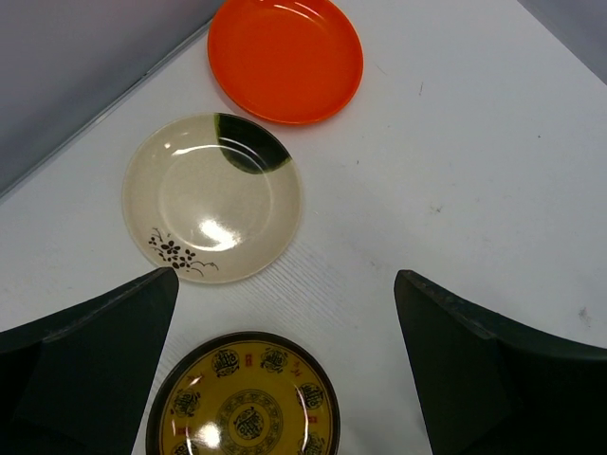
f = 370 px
To set a sponge in the same half of the image as the cream plate seen at (211, 190), should the robot put it in the right or left half? Left
Does the cream plate seen at (211, 190) fall inside the left half of the frame? Yes
